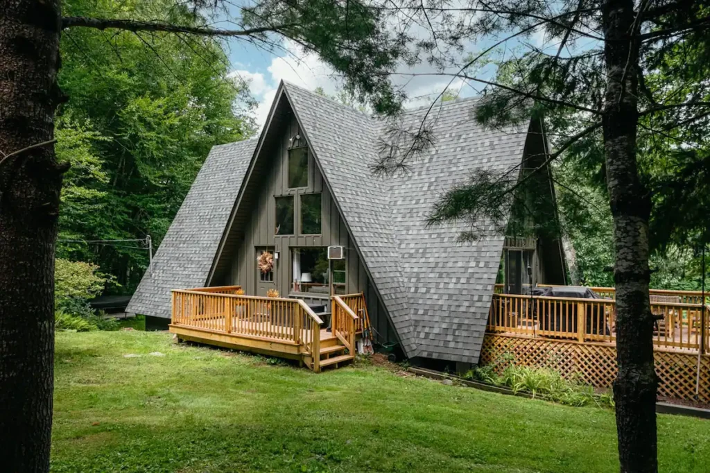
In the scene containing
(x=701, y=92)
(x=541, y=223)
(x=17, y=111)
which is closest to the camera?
(x=17, y=111)

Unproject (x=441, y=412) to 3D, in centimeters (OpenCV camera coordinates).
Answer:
(120, 244, 633)

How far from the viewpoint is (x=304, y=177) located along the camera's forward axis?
11820 millimetres

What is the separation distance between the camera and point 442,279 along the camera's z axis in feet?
33.3

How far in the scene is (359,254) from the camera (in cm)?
995

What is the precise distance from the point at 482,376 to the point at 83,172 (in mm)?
17529

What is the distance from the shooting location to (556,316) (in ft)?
30.7

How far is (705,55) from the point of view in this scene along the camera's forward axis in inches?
148

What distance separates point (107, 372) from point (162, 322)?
668 centimetres

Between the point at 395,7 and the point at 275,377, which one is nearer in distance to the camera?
the point at 395,7

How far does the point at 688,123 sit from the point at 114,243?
22553 mm

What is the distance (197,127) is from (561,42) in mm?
23783

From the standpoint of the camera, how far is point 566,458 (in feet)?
15.9

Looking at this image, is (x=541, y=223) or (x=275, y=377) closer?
(x=541, y=223)

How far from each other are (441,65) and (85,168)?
1743 cm

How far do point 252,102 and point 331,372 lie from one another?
5.28m

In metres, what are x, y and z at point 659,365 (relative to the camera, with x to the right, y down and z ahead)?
(5.51, 2.34, 8.27)

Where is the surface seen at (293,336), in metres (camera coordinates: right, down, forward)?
(-1.24, 2.03, 9.23)

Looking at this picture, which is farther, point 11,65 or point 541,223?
point 541,223

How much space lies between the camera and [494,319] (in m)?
9.88

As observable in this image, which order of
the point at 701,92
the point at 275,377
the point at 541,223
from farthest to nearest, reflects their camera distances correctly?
the point at 275,377 → the point at 541,223 → the point at 701,92

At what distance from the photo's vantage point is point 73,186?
14438mm

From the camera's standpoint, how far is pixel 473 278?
9.75 metres
